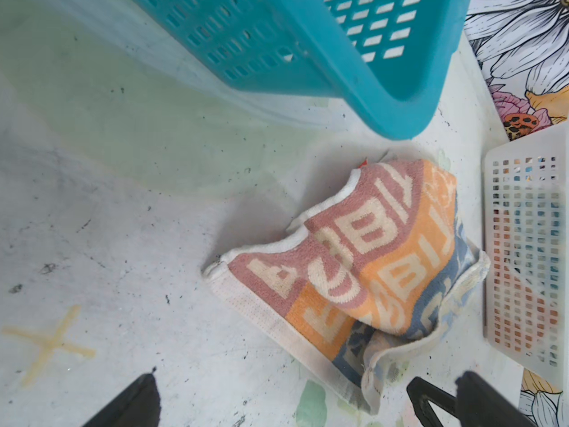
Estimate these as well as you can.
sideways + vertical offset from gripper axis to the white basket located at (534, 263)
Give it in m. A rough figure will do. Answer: right: 0.29 m, down: 0.13 m
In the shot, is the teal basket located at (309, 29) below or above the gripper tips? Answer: above
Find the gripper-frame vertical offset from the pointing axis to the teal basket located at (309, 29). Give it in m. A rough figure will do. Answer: up: 0.09 m
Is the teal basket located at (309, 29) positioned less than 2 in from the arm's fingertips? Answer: no
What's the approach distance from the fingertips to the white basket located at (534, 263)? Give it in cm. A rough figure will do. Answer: ~26 cm
